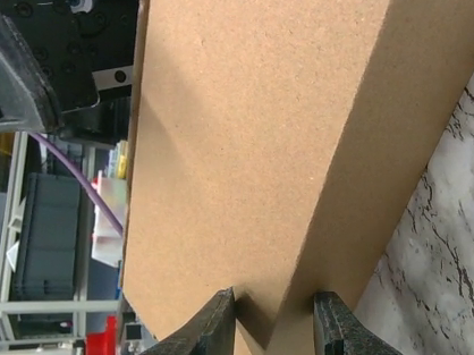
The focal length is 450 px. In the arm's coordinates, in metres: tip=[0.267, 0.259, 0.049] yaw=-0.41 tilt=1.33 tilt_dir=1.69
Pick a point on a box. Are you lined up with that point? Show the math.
Box: pixel (298, 91)
Going straight down, the gripper lands at: (375, 297)
Offset right in the image: about 0.045 m, ignoring height (the point only appears left of the landing spot because of the viewpoint)
Offset up in the image: about 0.050 m
Image right, in the arm's axes = (cos(yaw), sin(yaw)) = (cos(-0.41), sin(-0.41)) = (0.917, -0.399)
Image up, in the arm's axes = (-sin(yaw), cos(yaw)) = (0.399, 0.917)
Move = offset right * image right + offset up * image up = 0.045 * (0.917, -0.399) + 0.050 * (0.399, 0.917) = (0.061, 0.028) m
New position = tip + move = (0.267, 0.259) + (0.061, 0.028) = (0.328, 0.287) m
Length of the move = sqrt(0.061^2 + 0.028^2) = 0.067 m
Lined up (within 0.02 m)? 0.067 >= 0.02, so no
